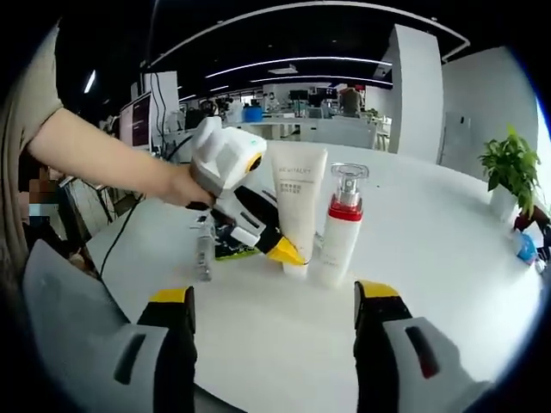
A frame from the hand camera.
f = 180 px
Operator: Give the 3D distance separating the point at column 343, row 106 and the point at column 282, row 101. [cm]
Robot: About 235.2 cm.
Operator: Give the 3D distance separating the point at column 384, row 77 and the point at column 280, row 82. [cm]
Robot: About 335.6 cm.
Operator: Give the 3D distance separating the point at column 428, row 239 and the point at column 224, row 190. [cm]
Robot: About 40.3 cm.
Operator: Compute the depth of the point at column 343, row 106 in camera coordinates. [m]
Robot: About 3.355 m.
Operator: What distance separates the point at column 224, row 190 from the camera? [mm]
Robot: About 190 mm.
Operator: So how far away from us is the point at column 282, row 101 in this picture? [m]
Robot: About 5.021 m.
